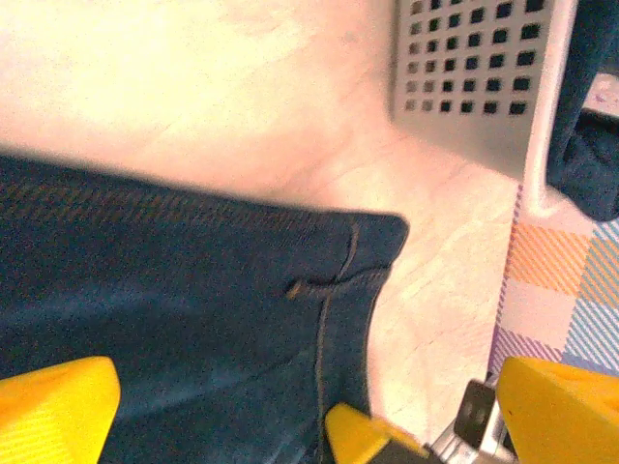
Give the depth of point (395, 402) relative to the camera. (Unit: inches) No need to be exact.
about 14 in
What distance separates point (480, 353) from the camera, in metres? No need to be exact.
about 0.51 m
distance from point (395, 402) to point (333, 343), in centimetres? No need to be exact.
about 18 cm
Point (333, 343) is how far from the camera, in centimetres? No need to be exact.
about 24 cm
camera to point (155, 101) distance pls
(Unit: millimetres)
about 148 mm
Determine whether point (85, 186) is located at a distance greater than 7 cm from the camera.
yes
